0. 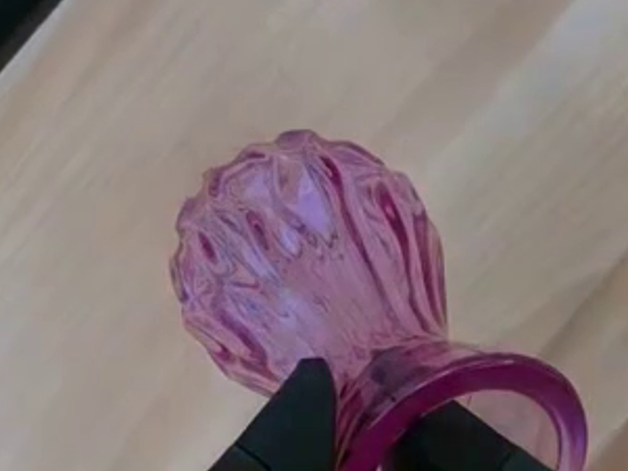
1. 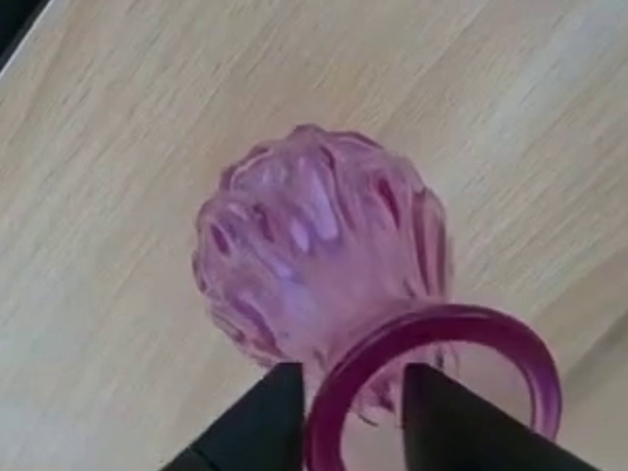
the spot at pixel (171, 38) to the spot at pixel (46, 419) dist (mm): 118
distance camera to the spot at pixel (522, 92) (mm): 198
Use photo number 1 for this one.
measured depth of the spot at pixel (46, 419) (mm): 199
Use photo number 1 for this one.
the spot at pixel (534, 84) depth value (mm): 198
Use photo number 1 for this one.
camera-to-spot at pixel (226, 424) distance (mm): 80
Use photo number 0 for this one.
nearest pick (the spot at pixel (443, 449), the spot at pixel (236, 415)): spot at pixel (443, 449)
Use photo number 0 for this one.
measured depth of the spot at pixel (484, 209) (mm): 230
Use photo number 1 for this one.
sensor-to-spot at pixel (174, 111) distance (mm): 180
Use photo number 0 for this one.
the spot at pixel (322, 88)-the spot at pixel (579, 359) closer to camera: spot at pixel (322, 88)
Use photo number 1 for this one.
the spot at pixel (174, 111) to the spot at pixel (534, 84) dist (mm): 103
